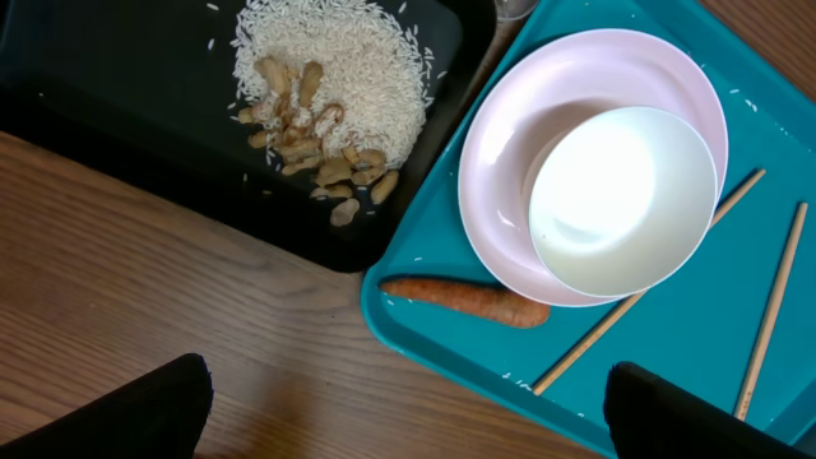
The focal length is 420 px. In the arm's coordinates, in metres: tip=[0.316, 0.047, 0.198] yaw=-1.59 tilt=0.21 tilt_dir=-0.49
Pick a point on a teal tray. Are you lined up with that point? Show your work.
Teal tray: at (684, 333)
Spot straight below the gripper: (381, 203)
Error right in the image ≈ 0.250 m
Error up in the image ≈ -0.115 m
Image right, in the arm's axes = (cos(yaw), sin(yaw)) = (cos(-1.59), sin(-1.59)) = (-0.019, -1.000)
Image up, in the arm's axes = (-sin(yaw), cos(yaw)) = (1.000, -0.019)
Move = error right · image right + error up · image up = 0.250 · (-0.019, -1.000) + (-0.115) · (1.000, -0.019) = (-0.120, -0.248) m
Goal = tip + move = (0.316, 0.047) + (-0.120, -0.248) = (0.196, -0.201) m
Distance to move = √((-0.120)² + (-0.248)²) = 0.276 m
Lined up (within 0.02 m)? 0.276 ≥ 0.02, so no
